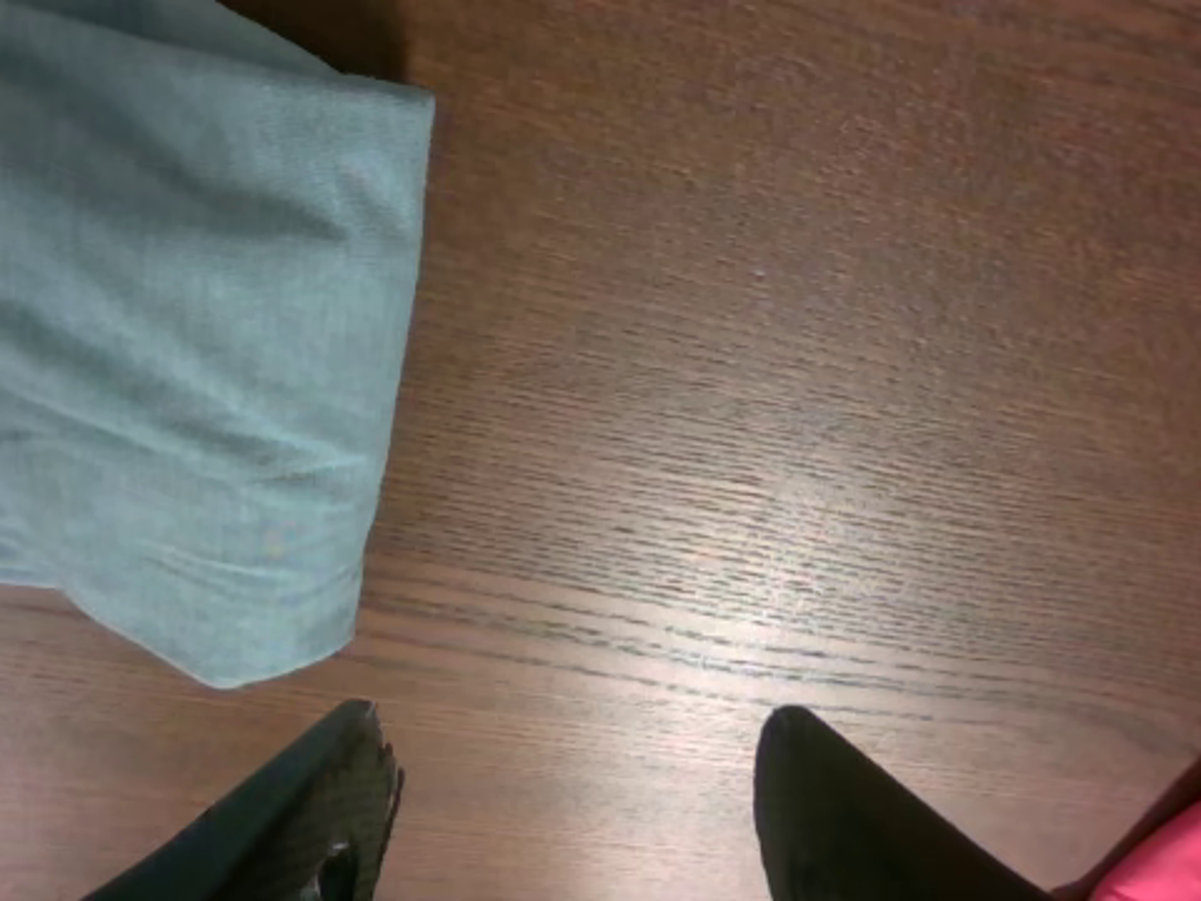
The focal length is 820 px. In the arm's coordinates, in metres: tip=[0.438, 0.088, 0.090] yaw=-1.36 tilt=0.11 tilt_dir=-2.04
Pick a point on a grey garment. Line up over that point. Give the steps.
Grey garment: pixel (101, 196)
Going straight down, the gripper lands at: (535, 398)
Error right in the image ~ -0.079 m
Error up in the image ~ 0.047 m
Image right, in the arm's axes = (cos(yaw), sin(yaw)) = (cos(-1.36), sin(-1.36)) = (0.209, -0.978)
Image up, in the arm's axes = (-sin(yaw), cos(yaw)) = (0.978, 0.209)
Move = error right * image right + error up * image up = -0.079 * (0.209, -0.978) + 0.047 * (0.978, 0.209) = (0.029, 0.087) m
New position = tip + move = (0.438, 0.088) + (0.029, 0.087) = (0.467, 0.175) m
Length of the move = sqrt(0.029**2 + 0.087**2) = 0.092 m
Lined up already (within 0.02 m)? 0.092 >= 0.02, so no
